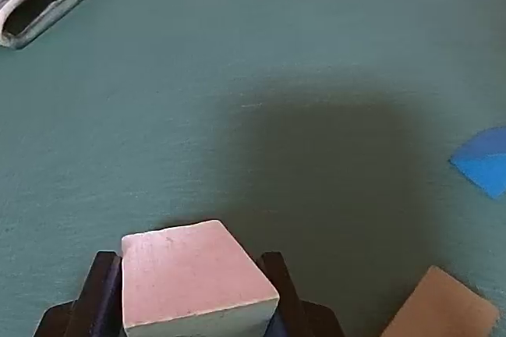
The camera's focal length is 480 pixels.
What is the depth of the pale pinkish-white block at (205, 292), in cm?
10.2
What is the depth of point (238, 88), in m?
0.22
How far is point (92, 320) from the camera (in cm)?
8.8
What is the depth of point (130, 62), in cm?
24.5
